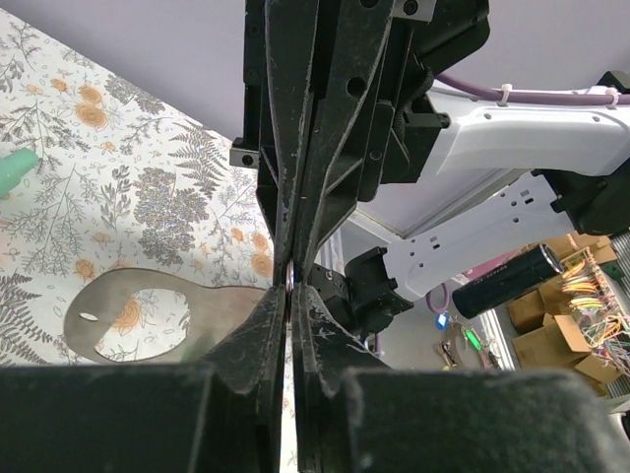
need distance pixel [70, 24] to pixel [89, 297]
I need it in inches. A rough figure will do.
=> 17
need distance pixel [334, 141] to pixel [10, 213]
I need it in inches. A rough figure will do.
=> 16
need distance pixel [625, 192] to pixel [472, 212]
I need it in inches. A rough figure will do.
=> 5
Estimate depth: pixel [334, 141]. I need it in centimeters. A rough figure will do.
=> 16
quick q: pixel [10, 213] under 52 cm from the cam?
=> Yes
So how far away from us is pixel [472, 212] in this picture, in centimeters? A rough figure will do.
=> 48
